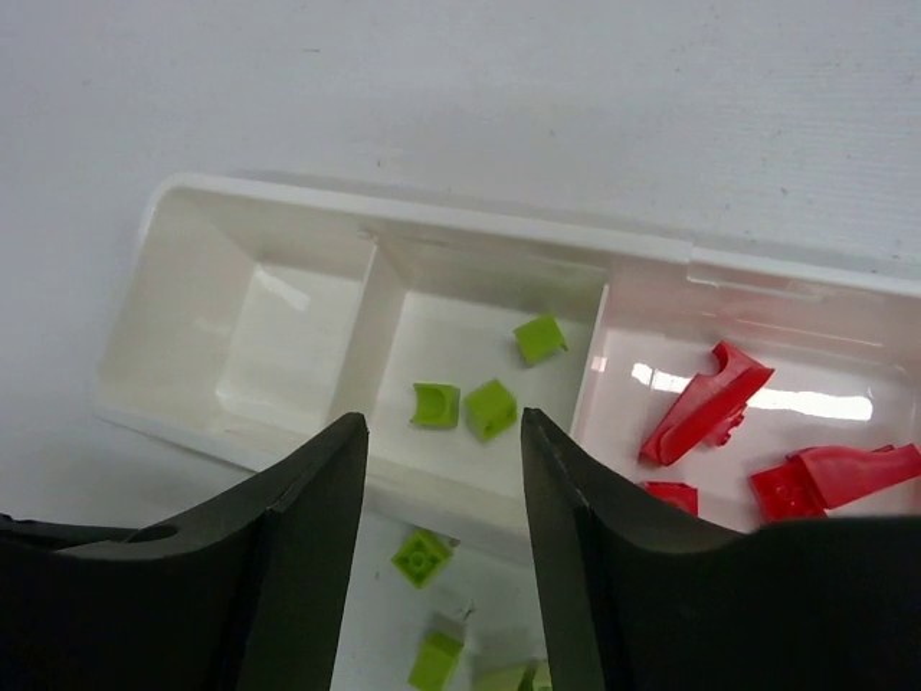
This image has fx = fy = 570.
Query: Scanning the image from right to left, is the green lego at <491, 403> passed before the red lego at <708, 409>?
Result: no
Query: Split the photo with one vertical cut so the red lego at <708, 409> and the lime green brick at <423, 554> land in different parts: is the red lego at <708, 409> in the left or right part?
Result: right
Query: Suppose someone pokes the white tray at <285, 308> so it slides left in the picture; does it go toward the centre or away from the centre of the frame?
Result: away from the centre
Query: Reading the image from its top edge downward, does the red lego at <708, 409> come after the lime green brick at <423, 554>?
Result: no
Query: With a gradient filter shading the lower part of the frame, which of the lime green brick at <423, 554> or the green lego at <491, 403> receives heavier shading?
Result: the lime green brick
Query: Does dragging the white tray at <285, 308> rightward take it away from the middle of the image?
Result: no
